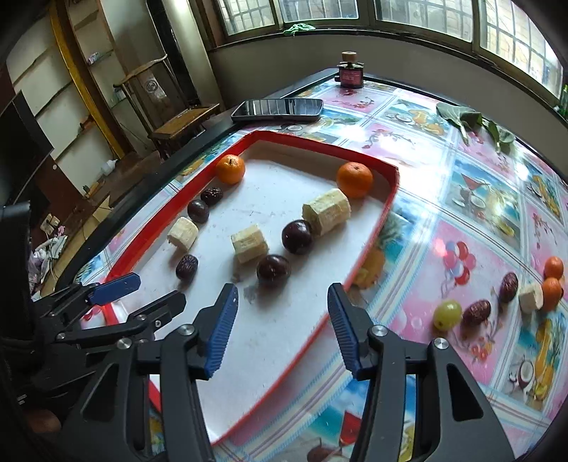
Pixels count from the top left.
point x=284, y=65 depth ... 1138 mm
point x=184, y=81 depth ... 1261 mm
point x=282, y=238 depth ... 181 mm
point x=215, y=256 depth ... 204 mm
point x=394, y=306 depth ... 149 mm
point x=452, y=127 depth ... 271 mm
